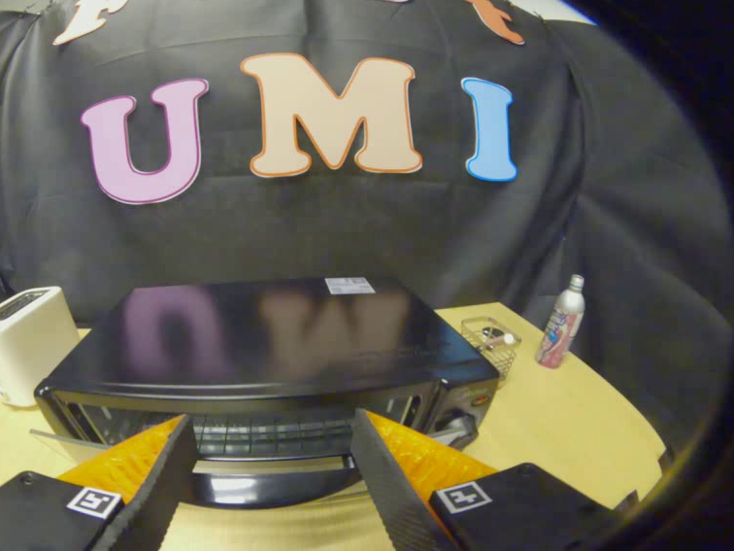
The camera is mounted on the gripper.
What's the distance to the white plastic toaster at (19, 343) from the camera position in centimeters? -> around 22.8 centimeters
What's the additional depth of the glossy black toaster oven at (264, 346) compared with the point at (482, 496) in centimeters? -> around 13.5 centimeters
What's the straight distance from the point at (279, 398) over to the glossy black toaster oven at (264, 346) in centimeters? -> around 5.7 centimeters
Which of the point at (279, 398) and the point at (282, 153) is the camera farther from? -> the point at (282, 153)
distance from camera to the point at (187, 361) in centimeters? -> around 16.9 centimeters
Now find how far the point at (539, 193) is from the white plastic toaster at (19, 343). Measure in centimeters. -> around 112.3 centimeters
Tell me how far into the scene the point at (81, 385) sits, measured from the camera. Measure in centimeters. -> around 12.0 centimeters
